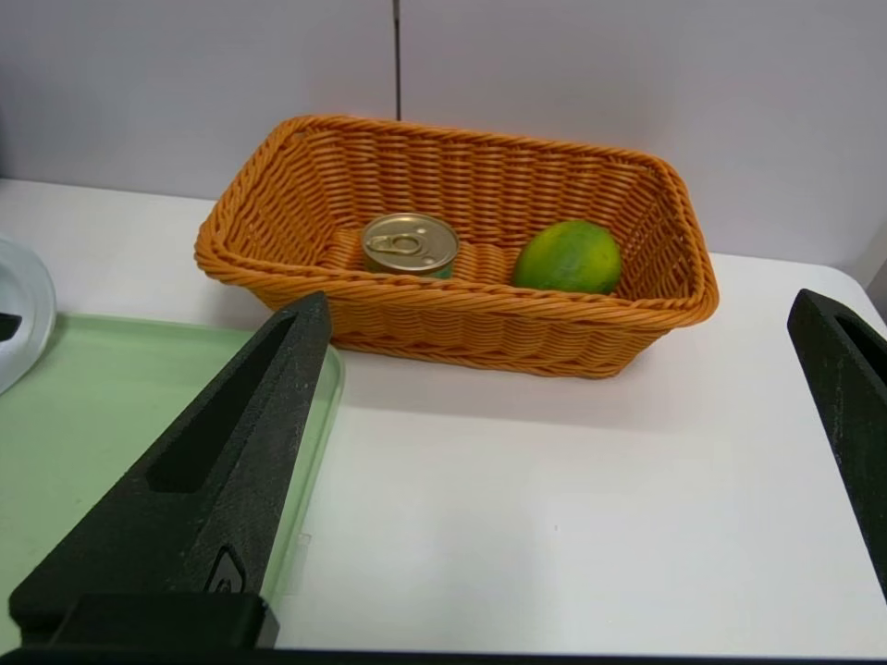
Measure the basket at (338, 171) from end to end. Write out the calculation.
Physical size ≈ 29.8 cm
Edges: (209, 216), (714, 278)
Size in pixels = √((714 − 209)² + (278 − 216)²) = 509 px
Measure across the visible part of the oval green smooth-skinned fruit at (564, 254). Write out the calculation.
Physical size ≈ 6.6 cm
Edges: (521, 250), (621, 260)
Size in pixels = √((621 − 521)² + (260 − 250)²) = 100 px
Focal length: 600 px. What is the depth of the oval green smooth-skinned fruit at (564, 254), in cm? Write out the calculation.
Depth = focal length × physical size / size in pixels = 600 × 6.6 / 100 = 39.6 cm
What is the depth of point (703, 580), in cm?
31.6
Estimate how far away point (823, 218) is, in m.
0.52
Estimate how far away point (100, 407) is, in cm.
35.4
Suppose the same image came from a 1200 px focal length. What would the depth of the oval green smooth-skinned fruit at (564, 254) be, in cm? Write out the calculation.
Depth = focal length × physical size / size in pixels = 1200 × 6.6 / 100 = 79.2 cm
